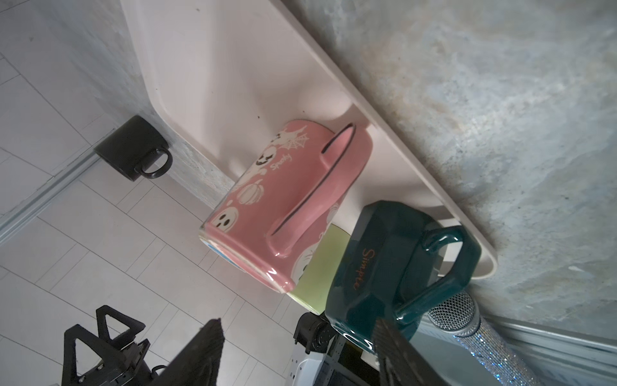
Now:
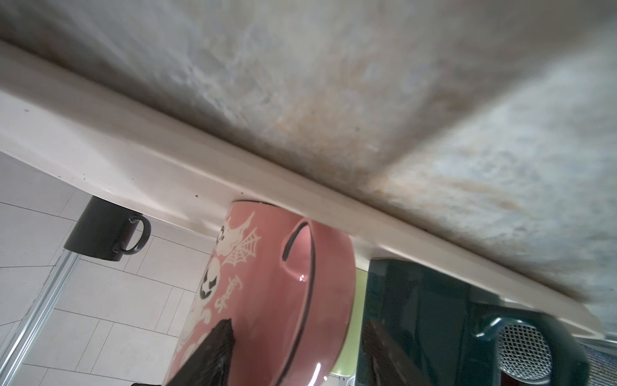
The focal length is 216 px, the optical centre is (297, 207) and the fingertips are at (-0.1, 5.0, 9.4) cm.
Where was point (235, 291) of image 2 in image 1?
[286, 161]
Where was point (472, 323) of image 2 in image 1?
[423, 241]
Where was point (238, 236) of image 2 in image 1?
[293, 135]
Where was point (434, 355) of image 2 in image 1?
[396, 252]
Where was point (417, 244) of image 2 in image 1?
[407, 166]
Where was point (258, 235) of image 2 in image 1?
[307, 137]
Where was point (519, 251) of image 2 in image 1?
[458, 179]
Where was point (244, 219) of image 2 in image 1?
[298, 128]
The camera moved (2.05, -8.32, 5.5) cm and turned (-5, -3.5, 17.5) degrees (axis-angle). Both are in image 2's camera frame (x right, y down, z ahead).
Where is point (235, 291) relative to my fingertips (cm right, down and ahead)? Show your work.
Match in image 1: (286, 161)
Lens distortion: small
Without the rotation = (286, 161) rotated by (5, 3.5, -17.5) degrees = (282, 145)
Parallax in y = 145 - 291 = -146 px
Pixels from centre = 145 - 207 = -62 px
Depth = (focal length · move down - pixels from centre · move ahead) / parallax = (216 · (-8.32) - (-62) · 5.5) / (-146) = (-1797.12 - (-341)) / (-146) = -1456.12 / (-146) = 10.0 cm
Right of the camera ≈ -2.9 cm
Down from the camera ≈ 3.6 cm
Offset = (right, down, depth) - fingertips = (-2.9, 3.6, 10.0) - (-0.1, 5.0, 9.4) = (-2.8, -1.4, 0.6) cm
Between the fingers? maybe
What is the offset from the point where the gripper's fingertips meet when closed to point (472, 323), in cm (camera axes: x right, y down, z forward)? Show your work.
Match in image 1: (423, 241)
Lens distortion: small
Without the rotation = (423, 241) rotated by (5, 3.5, -17.5) degrees = (443, 180)
Parallax in y = 180 - 323 = -143 px
Pixels from centre = 180 - 207 = -27 px
Depth = (focal length · move down - pixels from centre · move ahead) / parallax = (216 · (-8.32) - (-27) · 5.5) / (-143) = (-1797.12 - (-148.5)) / (-143) = -1648.62 / (-143) = 11.5 cm
Right of the camera ≈ 9.4 cm
Down from the camera ≈ 5.7 cm
Offset = (right, down, depth) - fingertips = (9.4, 5.7, 11.5) - (-0.1, 5.0, 9.4) = (9.5, 0.7, 2.1) cm
Between the fingers? no
